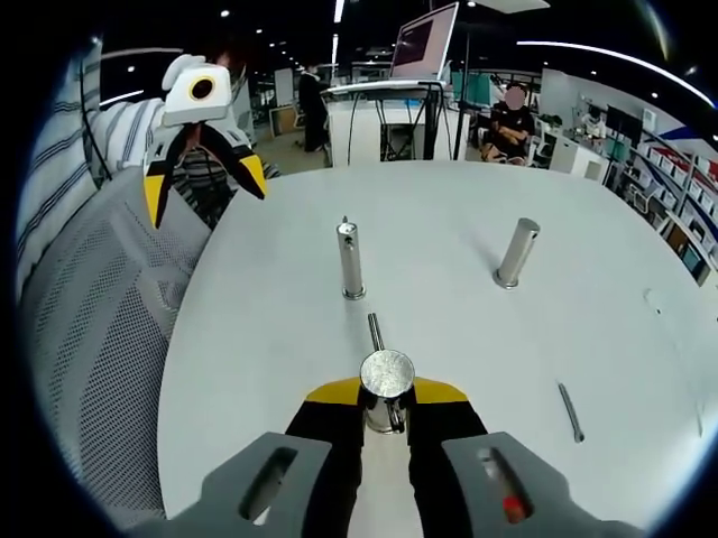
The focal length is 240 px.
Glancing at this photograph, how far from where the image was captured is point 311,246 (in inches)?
9.57

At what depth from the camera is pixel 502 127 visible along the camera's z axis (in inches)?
62.15

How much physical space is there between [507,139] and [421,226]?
81.68 inches

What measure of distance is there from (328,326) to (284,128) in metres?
4.890

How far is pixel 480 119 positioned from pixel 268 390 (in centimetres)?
293.7

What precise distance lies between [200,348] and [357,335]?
135 millimetres

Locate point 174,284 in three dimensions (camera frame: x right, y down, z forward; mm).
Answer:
(-234, 10, 207)

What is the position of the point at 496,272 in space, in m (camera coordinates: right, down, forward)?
(0.118, -0.003, 0.210)

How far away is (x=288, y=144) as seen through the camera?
3705 mm

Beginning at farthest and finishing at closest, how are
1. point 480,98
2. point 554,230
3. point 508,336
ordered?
point 480,98
point 554,230
point 508,336

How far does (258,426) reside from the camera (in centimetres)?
11.5

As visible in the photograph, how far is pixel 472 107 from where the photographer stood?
4.225ft

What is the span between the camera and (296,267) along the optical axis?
22.1 centimetres

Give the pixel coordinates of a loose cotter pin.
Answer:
(570, 410)

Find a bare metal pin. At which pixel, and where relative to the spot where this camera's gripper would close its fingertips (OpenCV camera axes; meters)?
(515, 252), offset (0.113, -0.081, 0.048)

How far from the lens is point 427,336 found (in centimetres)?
16.5

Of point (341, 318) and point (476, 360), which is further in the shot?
point (341, 318)

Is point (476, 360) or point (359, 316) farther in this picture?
point (359, 316)

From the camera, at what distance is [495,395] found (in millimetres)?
129
